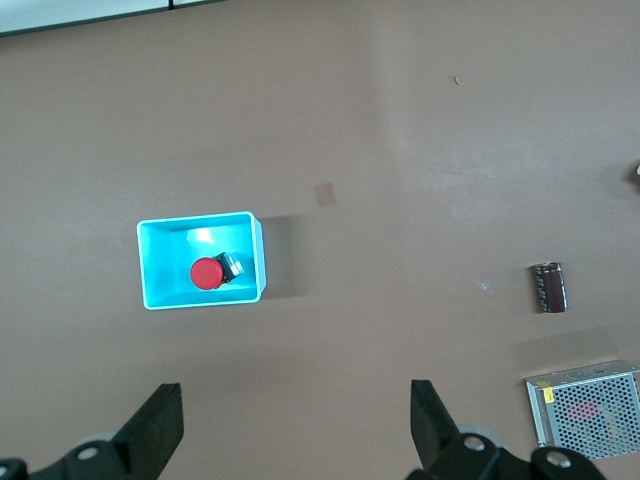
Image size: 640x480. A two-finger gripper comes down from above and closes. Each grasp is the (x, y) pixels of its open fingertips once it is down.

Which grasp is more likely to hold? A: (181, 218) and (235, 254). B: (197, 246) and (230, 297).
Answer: B

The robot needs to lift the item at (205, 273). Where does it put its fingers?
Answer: [[208, 248], [220, 295]]

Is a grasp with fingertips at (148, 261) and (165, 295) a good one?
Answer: No

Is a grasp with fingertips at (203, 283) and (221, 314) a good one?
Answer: No

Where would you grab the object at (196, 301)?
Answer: [[185, 282], [190, 319]]

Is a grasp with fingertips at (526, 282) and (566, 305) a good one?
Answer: Yes

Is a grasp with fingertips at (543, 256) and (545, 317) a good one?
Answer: Yes

